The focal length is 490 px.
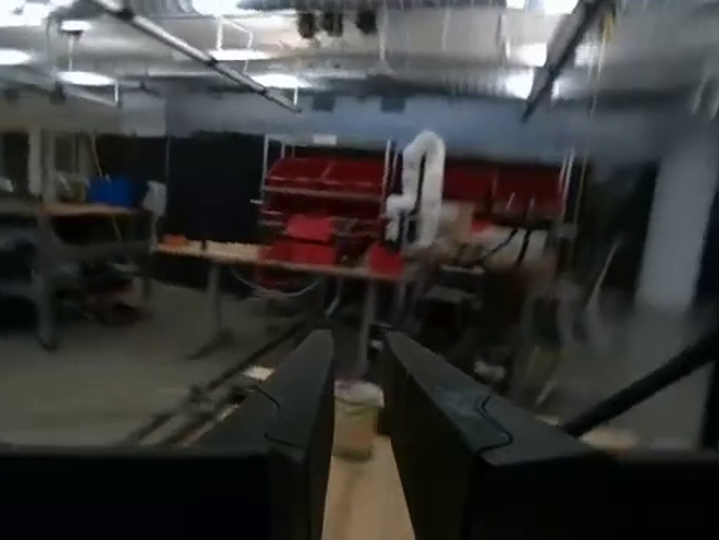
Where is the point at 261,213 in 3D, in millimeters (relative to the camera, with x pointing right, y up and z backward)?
(-831, 472, -4045)

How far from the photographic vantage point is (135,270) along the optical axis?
4288mm

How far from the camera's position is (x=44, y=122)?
155.64 inches

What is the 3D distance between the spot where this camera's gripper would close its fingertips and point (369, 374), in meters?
3.513

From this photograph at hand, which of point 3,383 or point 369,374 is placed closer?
point 3,383

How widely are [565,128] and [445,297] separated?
367.3cm

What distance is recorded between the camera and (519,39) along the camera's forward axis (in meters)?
3.722

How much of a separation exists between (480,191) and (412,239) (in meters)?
1.319

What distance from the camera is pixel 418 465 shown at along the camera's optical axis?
82 mm

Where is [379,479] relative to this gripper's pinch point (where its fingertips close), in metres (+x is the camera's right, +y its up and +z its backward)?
(0.025, -0.266, -0.555)

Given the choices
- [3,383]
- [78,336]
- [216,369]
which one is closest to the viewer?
[3,383]

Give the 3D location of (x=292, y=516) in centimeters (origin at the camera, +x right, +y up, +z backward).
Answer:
(-0.6, -2.3, -4.5)

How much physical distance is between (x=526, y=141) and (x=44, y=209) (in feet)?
12.463

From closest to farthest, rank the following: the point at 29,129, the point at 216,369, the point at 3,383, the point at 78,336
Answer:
the point at 3,383 < the point at 216,369 < the point at 78,336 < the point at 29,129

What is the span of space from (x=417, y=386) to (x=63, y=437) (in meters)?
2.697

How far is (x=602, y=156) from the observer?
3736 millimetres

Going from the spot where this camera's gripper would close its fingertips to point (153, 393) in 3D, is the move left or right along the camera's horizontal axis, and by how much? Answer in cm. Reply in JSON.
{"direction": "left", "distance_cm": 123.8}

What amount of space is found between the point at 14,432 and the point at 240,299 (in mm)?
2260

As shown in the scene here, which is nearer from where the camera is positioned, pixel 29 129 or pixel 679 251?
pixel 679 251

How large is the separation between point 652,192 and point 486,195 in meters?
1.141

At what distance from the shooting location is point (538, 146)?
3.881 m

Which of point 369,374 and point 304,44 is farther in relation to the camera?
point 304,44

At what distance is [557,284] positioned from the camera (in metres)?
3.582

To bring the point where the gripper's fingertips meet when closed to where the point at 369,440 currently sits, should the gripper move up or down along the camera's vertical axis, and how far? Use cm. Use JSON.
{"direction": "down", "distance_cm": 22.8}

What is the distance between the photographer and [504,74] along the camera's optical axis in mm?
3890

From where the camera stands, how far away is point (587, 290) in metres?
3.737

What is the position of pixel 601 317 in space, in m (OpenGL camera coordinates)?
(1.765, -0.347, -3.682)
